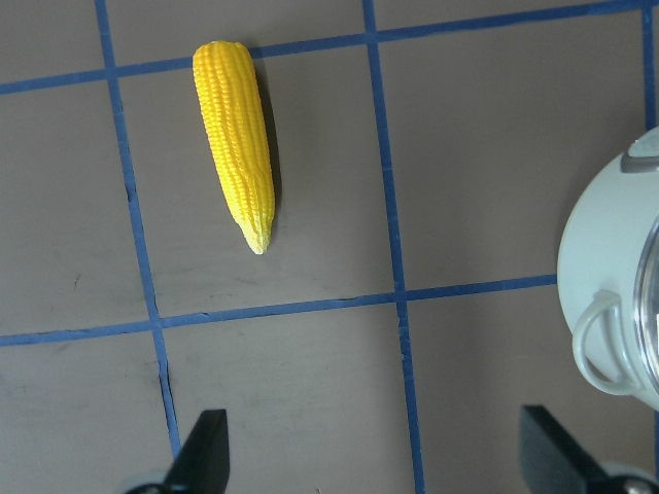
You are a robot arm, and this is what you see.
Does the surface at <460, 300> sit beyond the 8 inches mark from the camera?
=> Yes
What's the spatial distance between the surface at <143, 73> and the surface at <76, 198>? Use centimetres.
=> ~13.4 centimetres
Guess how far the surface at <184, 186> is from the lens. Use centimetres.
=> ~45.1 centimetres
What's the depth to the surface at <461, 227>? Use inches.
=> ~17.6 inches
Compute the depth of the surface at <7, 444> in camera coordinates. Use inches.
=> ~19.3 inches
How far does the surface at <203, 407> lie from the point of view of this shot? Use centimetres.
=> ~47.9 centimetres
